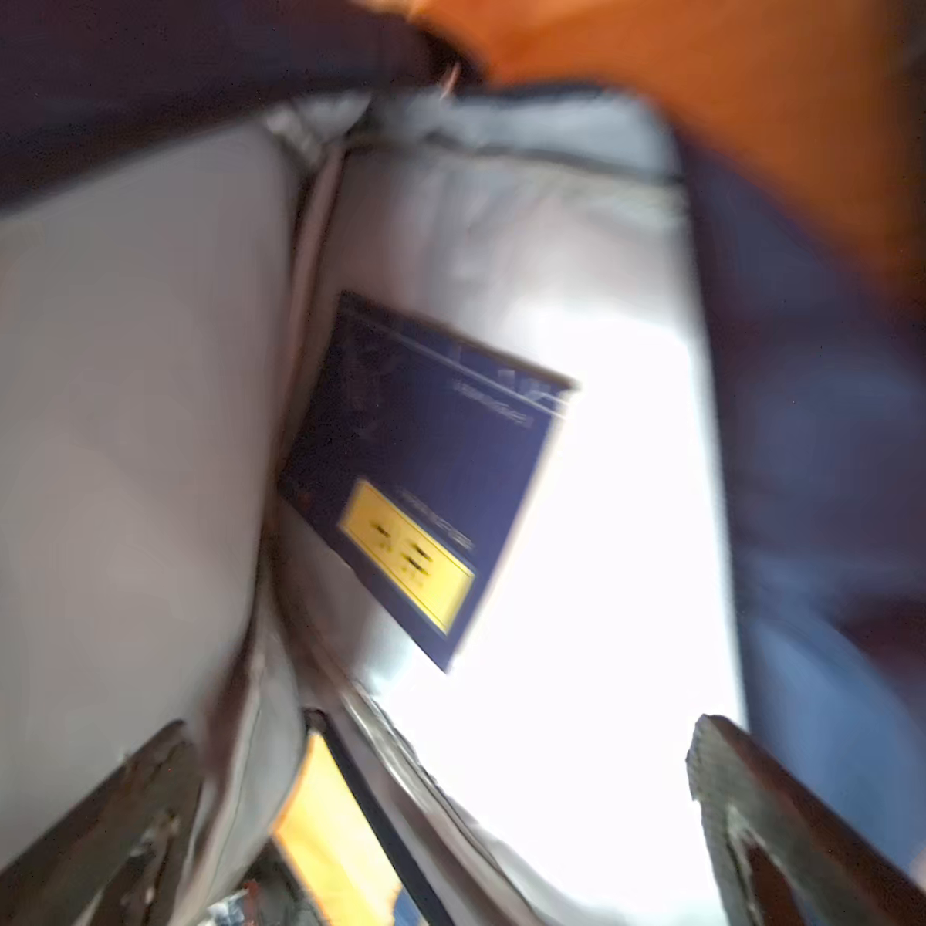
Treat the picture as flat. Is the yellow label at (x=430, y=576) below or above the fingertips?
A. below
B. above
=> B.
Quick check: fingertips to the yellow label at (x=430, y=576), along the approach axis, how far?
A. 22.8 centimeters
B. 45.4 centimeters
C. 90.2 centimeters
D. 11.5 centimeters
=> D.
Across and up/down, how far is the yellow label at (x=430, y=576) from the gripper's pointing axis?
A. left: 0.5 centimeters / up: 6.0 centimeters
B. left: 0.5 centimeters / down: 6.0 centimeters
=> B.
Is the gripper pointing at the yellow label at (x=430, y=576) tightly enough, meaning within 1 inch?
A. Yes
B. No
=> B.
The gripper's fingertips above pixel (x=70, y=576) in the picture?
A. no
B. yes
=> A.
